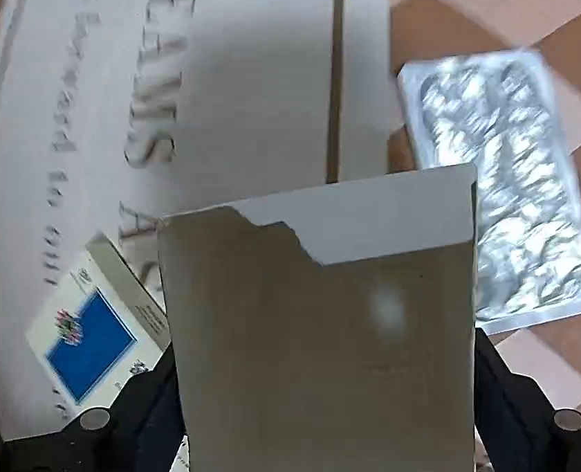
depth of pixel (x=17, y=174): 8.8 in
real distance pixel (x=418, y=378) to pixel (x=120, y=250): 6.5 in
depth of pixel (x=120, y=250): 7.9 in
